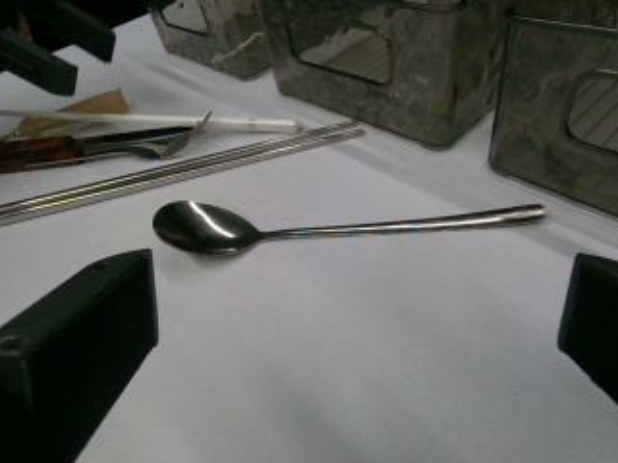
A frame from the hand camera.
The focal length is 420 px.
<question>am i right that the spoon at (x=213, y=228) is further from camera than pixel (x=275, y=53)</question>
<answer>no</answer>
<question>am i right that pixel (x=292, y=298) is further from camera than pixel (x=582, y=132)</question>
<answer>no</answer>
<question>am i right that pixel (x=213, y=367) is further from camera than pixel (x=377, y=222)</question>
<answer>no</answer>
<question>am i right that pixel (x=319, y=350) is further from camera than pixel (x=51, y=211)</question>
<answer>no</answer>
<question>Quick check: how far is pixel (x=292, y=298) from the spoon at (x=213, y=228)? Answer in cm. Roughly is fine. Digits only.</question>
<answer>6</answer>
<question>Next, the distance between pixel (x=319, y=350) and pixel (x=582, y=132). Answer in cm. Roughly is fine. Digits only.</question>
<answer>18</answer>
